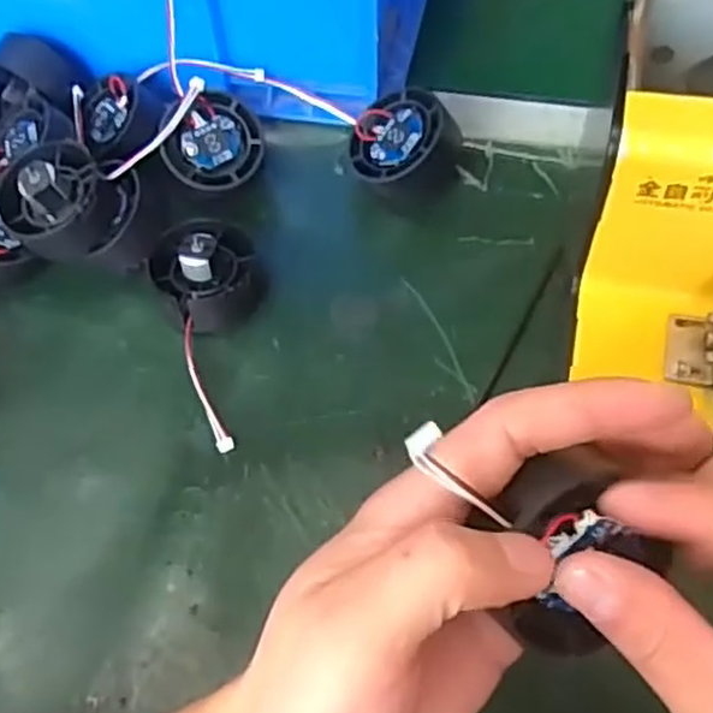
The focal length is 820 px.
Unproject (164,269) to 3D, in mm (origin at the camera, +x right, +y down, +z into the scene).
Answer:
(-93, -42, 391)

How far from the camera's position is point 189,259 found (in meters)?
0.380

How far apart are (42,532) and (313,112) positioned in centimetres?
26.1

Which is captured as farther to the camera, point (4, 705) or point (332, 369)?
point (332, 369)

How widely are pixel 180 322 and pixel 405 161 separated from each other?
134 mm

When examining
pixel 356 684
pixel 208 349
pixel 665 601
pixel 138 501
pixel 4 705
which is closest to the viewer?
pixel 356 684

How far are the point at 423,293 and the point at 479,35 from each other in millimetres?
801

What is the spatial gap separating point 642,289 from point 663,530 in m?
0.115

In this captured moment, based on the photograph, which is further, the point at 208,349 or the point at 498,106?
the point at 498,106

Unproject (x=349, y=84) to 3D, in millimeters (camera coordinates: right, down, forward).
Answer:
(-4, -144, 441)

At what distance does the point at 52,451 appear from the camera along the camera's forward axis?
36.5cm

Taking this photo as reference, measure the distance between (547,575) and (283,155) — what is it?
32.1 centimetres

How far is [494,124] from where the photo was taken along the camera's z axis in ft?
1.468

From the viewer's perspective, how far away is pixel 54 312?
408mm

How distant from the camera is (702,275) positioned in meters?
0.285

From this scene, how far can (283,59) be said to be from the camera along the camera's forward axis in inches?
17.32

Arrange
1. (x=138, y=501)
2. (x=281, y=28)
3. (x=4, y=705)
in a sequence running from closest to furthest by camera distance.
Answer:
(x=4, y=705)
(x=138, y=501)
(x=281, y=28)

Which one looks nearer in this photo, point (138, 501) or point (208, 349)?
point (138, 501)

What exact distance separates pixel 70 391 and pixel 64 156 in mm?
113

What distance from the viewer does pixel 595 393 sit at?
0.204 meters

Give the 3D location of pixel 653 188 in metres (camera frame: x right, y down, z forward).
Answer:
(0.089, -0.051, 0.255)

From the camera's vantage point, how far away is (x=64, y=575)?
13.07 inches

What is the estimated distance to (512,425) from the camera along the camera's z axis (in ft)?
0.680
